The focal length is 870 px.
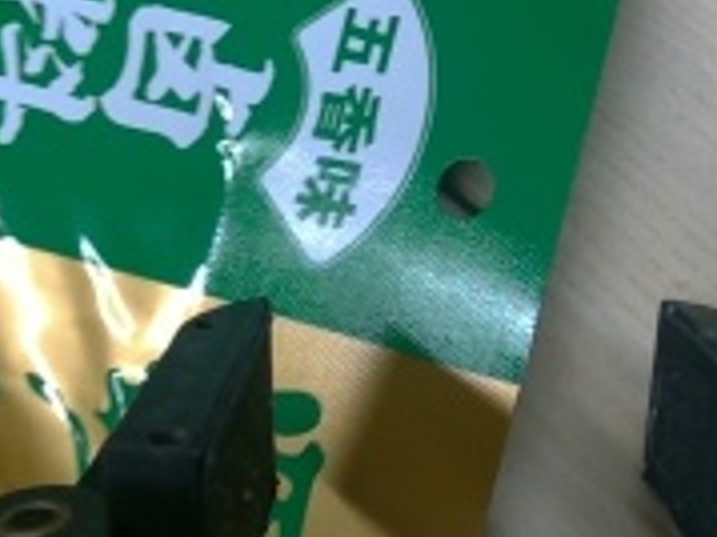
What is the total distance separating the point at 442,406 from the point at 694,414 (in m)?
0.04

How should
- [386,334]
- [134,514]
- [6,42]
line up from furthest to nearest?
1. [6,42]
2. [386,334]
3. [134,514]

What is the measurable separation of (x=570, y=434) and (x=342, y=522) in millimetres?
33

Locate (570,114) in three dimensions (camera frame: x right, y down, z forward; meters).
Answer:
(0.027, -0.019, 0.109)

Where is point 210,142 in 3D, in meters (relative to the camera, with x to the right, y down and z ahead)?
(-0.022, -0.018, 0.130)

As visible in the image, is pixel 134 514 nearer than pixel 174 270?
Yes

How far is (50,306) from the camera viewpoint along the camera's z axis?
5.24 inches

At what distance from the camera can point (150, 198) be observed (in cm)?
13.1

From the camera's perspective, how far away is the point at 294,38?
127 mm

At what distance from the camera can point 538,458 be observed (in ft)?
0.38

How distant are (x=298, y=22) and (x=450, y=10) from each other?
0.076 feet

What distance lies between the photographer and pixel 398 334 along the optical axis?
4.52 inches

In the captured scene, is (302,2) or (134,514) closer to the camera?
(134,514)

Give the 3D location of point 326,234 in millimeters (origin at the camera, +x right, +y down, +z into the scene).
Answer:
(-4, -5, 121)

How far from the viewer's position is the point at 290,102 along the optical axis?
126 mm

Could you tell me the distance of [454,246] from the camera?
0.11m

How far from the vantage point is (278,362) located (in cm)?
12.2

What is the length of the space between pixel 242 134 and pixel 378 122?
0.02 m

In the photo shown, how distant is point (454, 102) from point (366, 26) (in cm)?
1.8

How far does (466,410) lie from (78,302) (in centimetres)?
6.2

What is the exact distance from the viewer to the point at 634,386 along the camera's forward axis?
0.11 m

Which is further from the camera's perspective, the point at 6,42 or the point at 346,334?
the point at 6,42

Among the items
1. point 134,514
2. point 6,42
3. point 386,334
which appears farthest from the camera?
point 6,42
